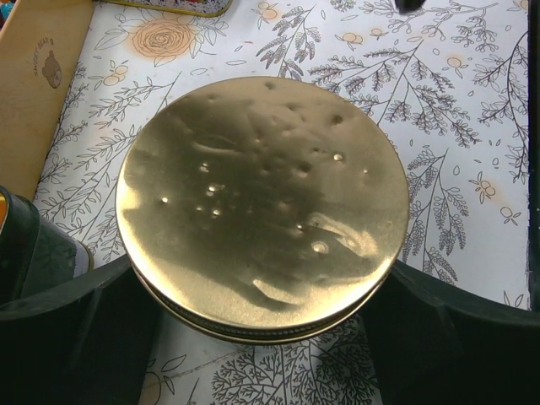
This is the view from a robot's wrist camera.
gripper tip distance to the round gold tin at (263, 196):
6 cm
